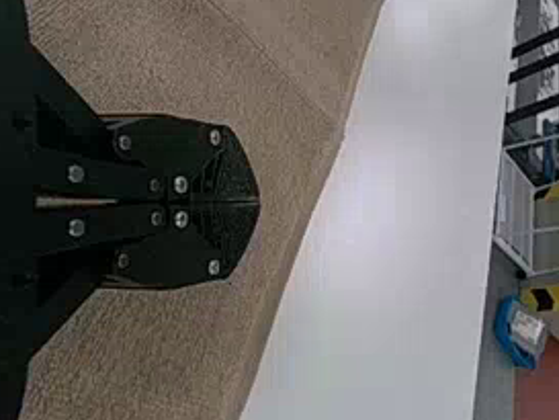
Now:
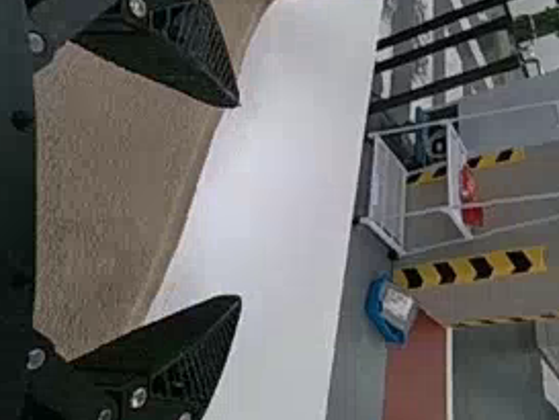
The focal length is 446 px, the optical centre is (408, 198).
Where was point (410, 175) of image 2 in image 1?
[538, 190]
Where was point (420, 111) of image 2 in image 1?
[548, 124]
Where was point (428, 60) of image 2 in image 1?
[554, 70]
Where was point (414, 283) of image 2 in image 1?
[545, 305]
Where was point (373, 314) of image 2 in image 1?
[501, 335]
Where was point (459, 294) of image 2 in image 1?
out of view
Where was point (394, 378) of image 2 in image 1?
[523, 405]
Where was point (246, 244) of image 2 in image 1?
[387, 238]
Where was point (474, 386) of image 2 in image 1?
out of view
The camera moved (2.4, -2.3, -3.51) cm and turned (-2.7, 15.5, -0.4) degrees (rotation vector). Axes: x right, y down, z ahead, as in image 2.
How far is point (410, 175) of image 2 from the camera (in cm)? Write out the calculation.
Match in image 1: (538, 190)
Lens distortion: small
Corrected for the turn = (538, 190) rotated by (2.7, -15.5, 0.4) degrees = (414, 170)
Shift in y = 170 − 175 = -5 px, too small to triangulate
Depth ≈ 272.4 cm
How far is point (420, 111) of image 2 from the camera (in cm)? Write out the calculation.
Match in image 1: (548, 124)
Lens distortion: small
Corrected for the turn = (548, 124) rotated by (2.7, -15.5, 0.4) degrees = (424, 107)
Shift in x = 424 − 420 = 4 px, too small to triangulate
Depth ≈ 307.1 cm
